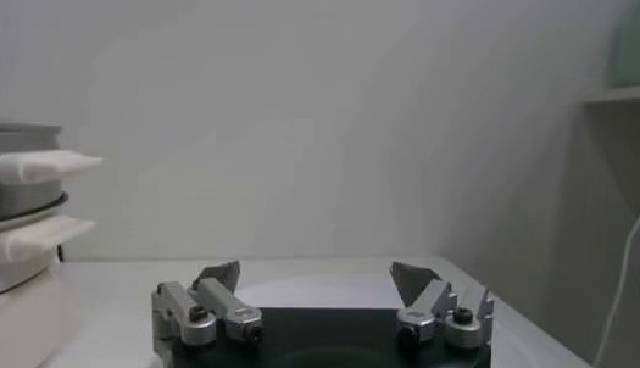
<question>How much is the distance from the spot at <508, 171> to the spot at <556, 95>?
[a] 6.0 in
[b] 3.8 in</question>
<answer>a</answer>
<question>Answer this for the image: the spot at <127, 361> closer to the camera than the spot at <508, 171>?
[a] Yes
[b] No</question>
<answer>a</answer>
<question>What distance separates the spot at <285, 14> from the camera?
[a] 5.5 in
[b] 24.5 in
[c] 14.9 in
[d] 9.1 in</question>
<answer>b</answer>
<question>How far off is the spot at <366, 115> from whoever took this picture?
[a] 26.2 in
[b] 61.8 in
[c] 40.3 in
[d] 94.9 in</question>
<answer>a</answer>
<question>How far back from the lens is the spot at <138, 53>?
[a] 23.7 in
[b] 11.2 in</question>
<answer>a</answer>
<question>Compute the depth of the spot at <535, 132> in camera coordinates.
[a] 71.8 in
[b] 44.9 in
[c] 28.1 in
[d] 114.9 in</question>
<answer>c</answer>
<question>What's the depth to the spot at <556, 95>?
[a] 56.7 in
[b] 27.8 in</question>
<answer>b</answer>
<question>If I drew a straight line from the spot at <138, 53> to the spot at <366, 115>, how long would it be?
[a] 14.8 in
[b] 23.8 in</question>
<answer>a</answer>
